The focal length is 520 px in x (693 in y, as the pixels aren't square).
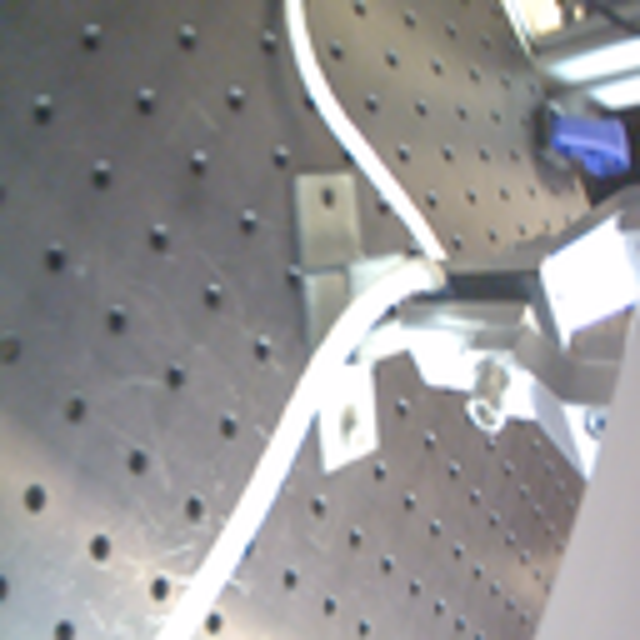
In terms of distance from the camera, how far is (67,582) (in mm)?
145

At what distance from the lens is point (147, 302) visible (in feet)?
0.537

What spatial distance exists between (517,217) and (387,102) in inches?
4.46

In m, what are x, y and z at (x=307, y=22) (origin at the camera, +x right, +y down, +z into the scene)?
(-0.003, -0.092, 0.204)

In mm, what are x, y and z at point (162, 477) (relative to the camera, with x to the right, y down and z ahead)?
(-51, 39, 166)

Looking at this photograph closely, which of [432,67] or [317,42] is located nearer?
[317,42]

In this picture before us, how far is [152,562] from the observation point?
16.2 centimetres

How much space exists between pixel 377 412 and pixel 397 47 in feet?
0.422

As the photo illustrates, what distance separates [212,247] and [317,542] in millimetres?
97

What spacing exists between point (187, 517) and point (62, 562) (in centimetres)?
4.4

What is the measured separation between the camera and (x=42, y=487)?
14.2 centimetres

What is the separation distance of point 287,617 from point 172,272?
0.360 ft

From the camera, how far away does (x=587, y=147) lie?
312mm

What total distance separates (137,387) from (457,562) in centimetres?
18.3

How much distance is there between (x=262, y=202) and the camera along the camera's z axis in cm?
19.0

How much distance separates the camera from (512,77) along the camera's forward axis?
300mm

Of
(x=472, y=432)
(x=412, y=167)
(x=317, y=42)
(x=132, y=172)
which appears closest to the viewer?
(x=132, y=172)

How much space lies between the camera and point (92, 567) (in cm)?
15.0

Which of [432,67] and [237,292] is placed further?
[432,67]

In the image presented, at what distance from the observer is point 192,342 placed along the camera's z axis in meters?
0.173

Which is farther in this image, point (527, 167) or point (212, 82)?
point (527, 167)

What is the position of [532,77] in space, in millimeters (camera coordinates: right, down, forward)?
(144, -121, 317)

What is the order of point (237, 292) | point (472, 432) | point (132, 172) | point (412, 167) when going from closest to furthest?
point (132, 172), point (237, 292), point (412, 167), point (472, 432)
